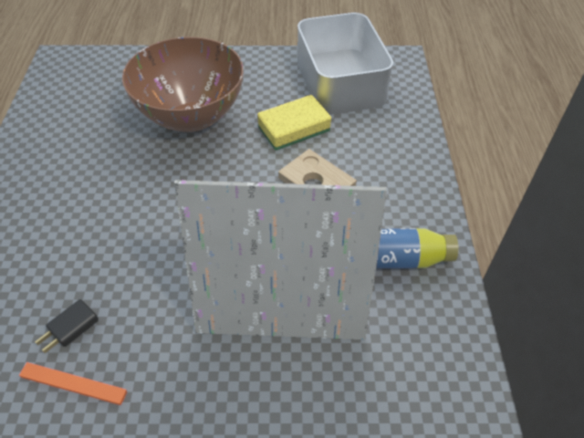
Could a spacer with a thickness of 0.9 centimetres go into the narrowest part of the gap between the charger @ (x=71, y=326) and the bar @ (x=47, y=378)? yes
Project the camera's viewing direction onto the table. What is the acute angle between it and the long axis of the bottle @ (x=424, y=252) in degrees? 89 degrees
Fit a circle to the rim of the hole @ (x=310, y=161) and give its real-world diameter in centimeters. 2.1 centimetres
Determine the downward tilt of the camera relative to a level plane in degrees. 51 degrees
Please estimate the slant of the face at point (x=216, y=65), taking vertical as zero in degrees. 27 degrees
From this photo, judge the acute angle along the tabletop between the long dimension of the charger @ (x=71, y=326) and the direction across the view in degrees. 48 degrees
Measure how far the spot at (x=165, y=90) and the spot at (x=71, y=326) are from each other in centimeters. 37.0 centimetres
